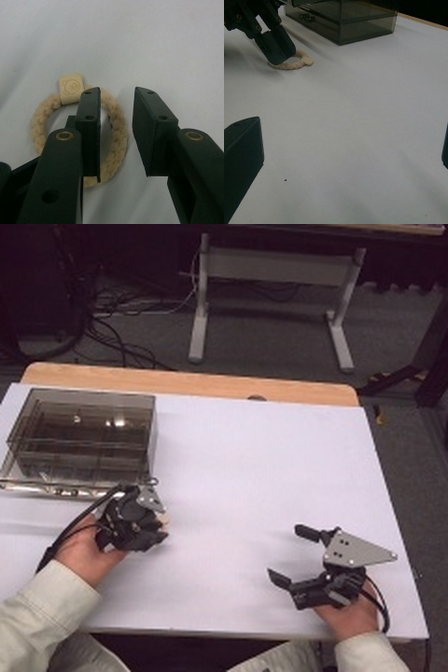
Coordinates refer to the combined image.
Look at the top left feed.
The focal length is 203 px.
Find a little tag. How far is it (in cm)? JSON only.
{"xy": [71, 88], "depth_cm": 11.9}
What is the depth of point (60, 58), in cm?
12.9
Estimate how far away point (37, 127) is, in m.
0.118
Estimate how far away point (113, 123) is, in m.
0.118
